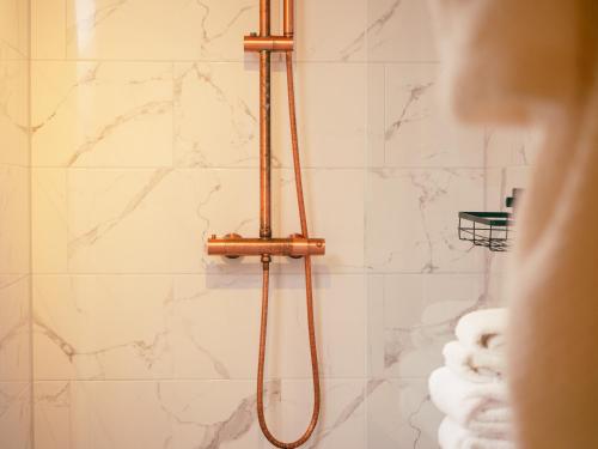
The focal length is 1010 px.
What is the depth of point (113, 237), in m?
2.991
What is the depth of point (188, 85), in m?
2.979
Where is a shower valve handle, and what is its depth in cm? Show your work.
Position in the image: (266, 247)
Endpoints: (207, 246), (325, 247)
Apparent span = sqrt((325 - 207)**2 + (247 - 246)**2) = 118 px
Actual span ~ 33.5 cm
Distance = focal length * actual span / apparent span = 1010 * 33.5 / 118 = 286.7 cm
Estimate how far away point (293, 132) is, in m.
2.890
